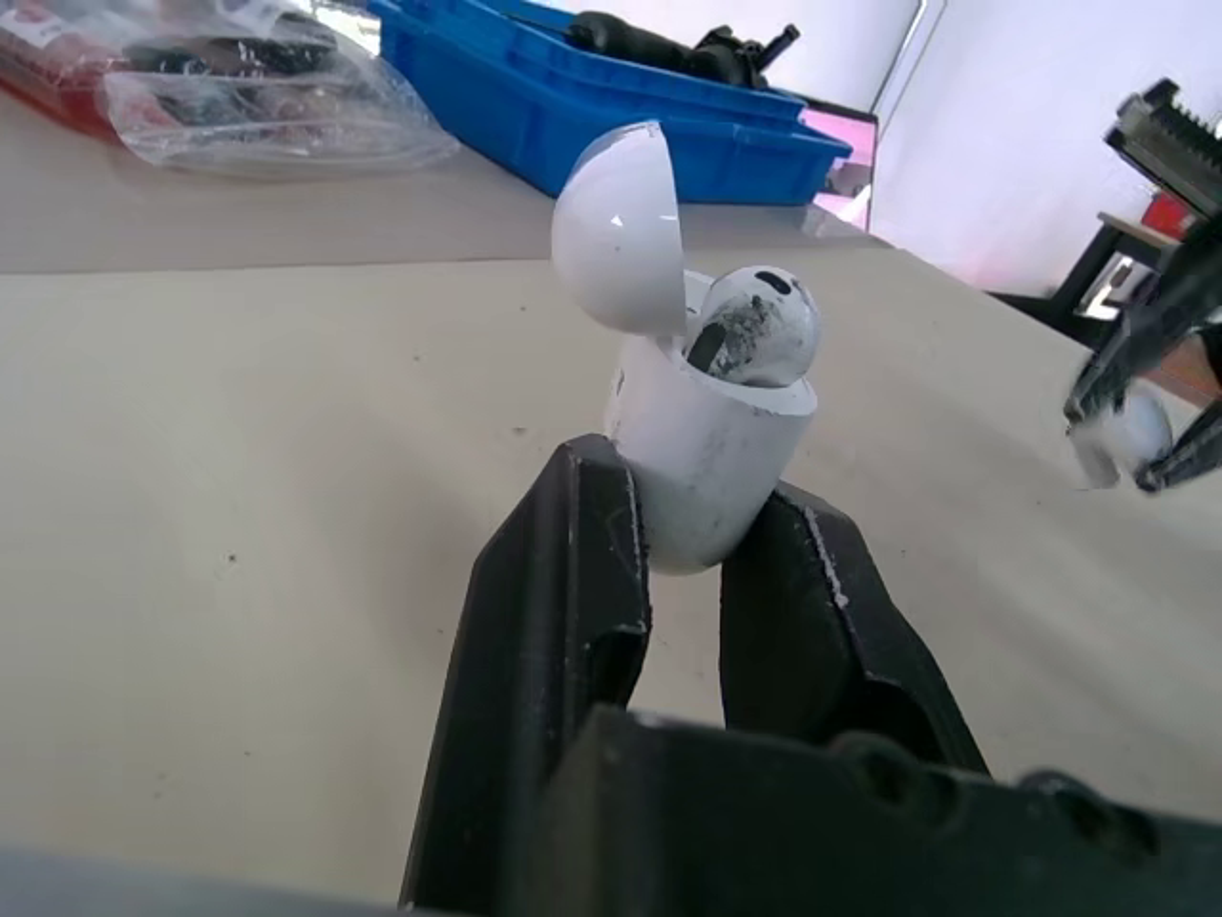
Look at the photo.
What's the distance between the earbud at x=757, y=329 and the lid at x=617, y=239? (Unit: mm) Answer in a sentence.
Between the earbud at x=757, y=329 and the lid at x=617, y=239, the distance is 16 mm.
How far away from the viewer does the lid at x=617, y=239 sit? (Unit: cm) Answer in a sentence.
Looking through the camera, the lid at x=617, y=239 is about 7.1 cm away.
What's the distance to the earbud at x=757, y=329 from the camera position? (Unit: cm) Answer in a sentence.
The distance between the lens and the earbud at x=757, y=329 is 7.3 cm.
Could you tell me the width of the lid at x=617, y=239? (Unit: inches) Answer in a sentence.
The real width of the lid at x=617, y=239 is roughly 0.5 in.
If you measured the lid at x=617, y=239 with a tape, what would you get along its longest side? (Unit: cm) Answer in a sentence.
The maximum extent of the lid at x=617, y=239 is roughly 2.0 cm.
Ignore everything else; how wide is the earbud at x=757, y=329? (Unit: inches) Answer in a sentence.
The width of the earbud at x=757, y=329 is 0.5 in.
